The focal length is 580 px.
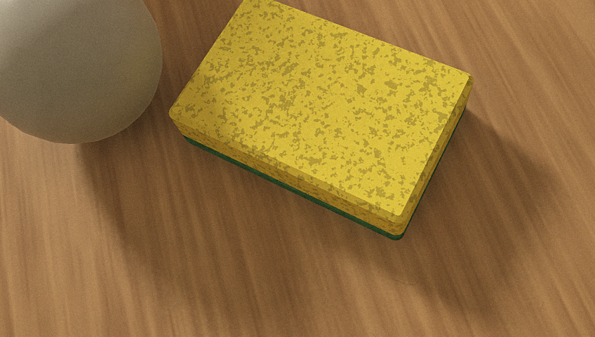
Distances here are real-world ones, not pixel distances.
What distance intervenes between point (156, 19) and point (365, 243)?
0.138 metres

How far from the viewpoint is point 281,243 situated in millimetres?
211

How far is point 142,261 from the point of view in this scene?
0.215 meters

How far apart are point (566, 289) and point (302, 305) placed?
0.089 m

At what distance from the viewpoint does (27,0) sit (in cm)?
18.3

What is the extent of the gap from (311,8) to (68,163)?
12.1 centimetres

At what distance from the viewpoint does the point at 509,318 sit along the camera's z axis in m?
0.192

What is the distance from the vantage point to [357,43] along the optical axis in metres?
0.212

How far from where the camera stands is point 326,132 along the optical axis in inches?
7.86

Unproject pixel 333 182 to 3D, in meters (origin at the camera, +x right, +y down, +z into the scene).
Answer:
(0.012, 0.005, 0.192)

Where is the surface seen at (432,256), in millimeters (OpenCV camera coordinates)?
(48, 31, 203)

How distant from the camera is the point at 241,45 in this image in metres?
0.218

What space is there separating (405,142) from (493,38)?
2.87 inches

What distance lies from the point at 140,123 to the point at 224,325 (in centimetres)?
9.1

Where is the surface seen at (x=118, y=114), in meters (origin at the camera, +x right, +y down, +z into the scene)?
(-0.063, -0.019, 0.203)

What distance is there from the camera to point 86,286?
0.701ft

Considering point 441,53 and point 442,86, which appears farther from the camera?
point 441,53

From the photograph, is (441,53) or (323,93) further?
(441,53)

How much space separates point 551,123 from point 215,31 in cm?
14.2

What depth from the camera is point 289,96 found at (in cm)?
20.7
